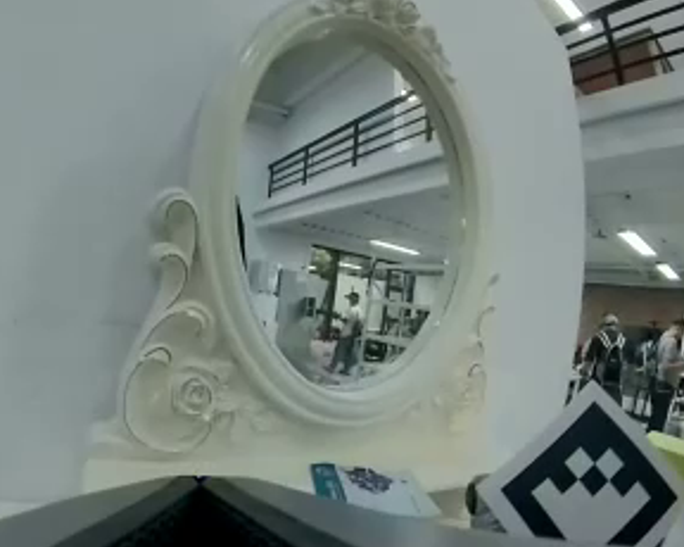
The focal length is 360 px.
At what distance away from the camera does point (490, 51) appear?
823 mm

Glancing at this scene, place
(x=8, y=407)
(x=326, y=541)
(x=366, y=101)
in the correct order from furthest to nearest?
1. (x=366, y=101)
2. (x=8, y=407)
3. (x=326, y=541)

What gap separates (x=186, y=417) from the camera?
14.48 inches

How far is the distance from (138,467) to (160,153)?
39.8 cm

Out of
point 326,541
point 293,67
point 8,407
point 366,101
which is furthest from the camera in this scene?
point 366,101

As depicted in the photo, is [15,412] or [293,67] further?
[293,67]

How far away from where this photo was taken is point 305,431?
0.48 metres

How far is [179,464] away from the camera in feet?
1.21

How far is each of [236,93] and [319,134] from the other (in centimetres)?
17.3

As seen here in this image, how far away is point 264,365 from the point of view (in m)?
0.43

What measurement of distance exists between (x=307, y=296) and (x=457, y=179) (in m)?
0.38

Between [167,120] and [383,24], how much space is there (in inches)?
15.29

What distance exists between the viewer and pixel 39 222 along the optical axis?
0.32 meters

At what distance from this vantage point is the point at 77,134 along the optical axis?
1.133ft

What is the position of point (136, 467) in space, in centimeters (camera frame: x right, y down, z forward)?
(-22.3, 23.0, 33.2)

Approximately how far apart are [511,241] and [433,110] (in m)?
0.32

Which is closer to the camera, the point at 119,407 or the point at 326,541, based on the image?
the point at 326,541

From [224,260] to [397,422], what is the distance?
393 mm

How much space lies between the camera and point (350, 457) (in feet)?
1.68

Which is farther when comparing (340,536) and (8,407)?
(8,407)

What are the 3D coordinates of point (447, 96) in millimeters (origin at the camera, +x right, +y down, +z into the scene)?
(203, -313, 648)

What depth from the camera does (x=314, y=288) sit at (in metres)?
0.55

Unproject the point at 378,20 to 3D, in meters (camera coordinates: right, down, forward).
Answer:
(0.084, -0.405, 0.545)
